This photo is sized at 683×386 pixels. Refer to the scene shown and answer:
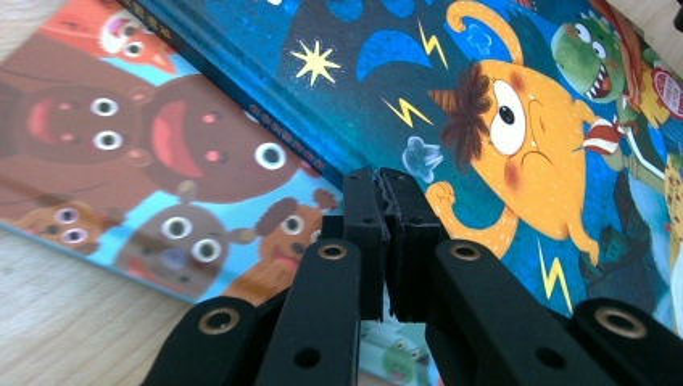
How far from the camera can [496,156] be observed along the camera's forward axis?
0.125 m

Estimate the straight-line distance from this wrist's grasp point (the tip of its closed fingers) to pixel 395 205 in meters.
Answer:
0.034

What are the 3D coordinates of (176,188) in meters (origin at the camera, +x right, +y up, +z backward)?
(-0.044, 0.001, -0.093)

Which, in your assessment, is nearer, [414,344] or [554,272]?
[414,344]

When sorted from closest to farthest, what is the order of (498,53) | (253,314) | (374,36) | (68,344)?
(253,314), (68,344), (374,36), (498,53)

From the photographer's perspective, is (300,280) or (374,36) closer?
(300,280)

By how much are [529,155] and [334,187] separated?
0.276 feet

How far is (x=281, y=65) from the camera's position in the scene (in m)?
0.097

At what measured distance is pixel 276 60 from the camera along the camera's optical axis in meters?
0.097

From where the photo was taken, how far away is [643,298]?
0.461ft

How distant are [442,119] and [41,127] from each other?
0.371ft

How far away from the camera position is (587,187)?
0.480ft

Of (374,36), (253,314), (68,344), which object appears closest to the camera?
(253,314)

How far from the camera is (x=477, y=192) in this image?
11.4 cm

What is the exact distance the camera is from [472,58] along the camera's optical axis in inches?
5.42

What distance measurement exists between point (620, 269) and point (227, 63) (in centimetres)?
16.2

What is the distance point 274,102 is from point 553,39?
15.7cm

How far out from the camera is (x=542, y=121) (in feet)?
0.484

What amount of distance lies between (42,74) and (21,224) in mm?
39

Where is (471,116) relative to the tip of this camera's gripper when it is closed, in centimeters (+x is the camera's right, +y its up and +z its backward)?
(3.6, 3.4, -1.3)

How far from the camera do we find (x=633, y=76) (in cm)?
19.5

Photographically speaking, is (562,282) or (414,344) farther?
(562,282)

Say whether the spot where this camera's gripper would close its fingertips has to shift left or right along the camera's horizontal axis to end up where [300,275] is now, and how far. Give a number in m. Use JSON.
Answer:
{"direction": "left", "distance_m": 0.018}

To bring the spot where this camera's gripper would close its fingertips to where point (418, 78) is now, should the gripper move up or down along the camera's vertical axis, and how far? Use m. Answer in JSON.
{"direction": "up", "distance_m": 0.045}

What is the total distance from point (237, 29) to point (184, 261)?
0.064 m

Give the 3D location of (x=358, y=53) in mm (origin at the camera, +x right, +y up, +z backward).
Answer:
(6, 43, -108)

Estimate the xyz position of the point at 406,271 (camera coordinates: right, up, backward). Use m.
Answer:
(0.014, -0.017, -0.075)
